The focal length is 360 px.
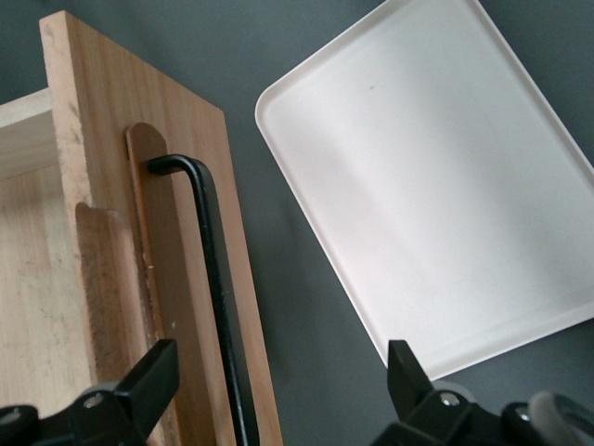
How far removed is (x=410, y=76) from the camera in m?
0.40

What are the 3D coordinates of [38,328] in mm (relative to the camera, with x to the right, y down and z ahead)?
(-213, 85, 287)

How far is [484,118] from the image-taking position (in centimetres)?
37.5

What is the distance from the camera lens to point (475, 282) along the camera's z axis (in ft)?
1.24

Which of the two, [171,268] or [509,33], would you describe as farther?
[509,33]

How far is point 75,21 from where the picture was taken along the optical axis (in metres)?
0.16

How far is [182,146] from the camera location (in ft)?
0.75

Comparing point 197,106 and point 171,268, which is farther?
point 197,106

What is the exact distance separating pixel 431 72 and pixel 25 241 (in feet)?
1.39

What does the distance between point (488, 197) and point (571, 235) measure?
0.08 m

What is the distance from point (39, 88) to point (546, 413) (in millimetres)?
743

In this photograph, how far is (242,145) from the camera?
463 millimetres

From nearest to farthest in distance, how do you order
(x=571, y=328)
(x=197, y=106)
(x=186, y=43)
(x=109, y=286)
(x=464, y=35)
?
(x=109, y=286), (x=197, y=106), (x=571, y=328), (x=464, y=35), (x=186, y=43)

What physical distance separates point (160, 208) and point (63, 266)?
5.93 inches

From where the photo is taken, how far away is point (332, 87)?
1.392ft

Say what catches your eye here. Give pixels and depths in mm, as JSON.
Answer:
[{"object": "handle", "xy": [214, 297], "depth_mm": 171}, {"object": "tray", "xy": [436, 185], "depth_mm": 390}]

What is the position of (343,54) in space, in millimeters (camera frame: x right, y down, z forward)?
(50, -199, 420)

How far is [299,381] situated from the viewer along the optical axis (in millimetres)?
443
